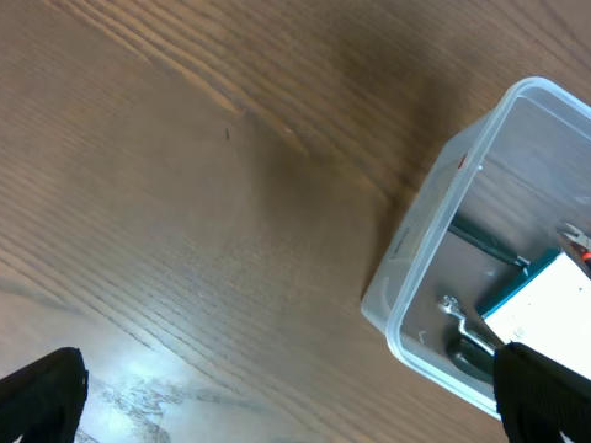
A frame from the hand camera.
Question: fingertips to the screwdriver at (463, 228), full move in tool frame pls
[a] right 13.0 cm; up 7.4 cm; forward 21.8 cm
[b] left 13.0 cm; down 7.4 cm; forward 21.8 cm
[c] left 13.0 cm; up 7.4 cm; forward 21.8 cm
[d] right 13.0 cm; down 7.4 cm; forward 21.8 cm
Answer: d

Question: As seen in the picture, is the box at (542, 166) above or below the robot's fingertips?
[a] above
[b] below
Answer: a

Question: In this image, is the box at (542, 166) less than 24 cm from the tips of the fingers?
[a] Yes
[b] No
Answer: b

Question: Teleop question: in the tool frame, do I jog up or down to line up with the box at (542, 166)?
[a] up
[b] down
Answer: b

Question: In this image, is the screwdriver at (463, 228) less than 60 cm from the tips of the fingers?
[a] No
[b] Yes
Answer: b

